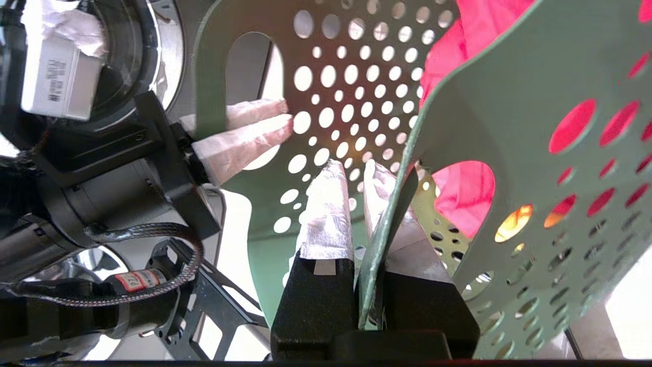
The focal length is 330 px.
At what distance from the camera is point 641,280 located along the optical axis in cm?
57.7

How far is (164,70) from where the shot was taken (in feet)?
3.138
